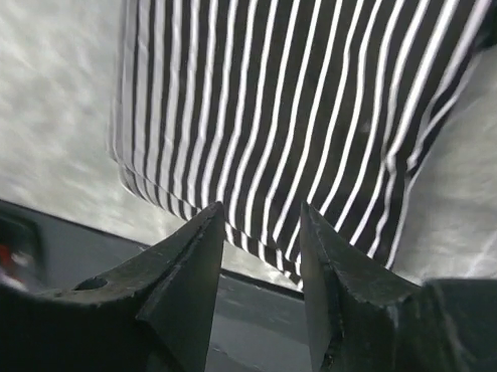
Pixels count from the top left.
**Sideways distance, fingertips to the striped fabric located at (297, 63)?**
16 millimeters to the right.

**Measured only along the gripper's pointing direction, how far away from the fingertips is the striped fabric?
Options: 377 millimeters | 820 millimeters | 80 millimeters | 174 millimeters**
80 millimeters

